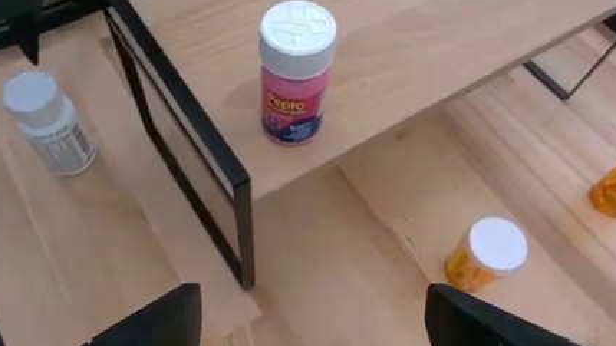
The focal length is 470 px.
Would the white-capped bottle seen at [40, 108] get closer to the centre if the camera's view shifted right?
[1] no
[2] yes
1
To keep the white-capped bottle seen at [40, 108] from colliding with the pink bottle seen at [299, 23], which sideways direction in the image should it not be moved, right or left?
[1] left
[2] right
2
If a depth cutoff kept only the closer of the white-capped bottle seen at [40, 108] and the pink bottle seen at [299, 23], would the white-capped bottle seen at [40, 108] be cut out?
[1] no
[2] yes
2
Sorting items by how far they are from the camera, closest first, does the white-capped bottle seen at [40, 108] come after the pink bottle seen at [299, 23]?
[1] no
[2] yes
2
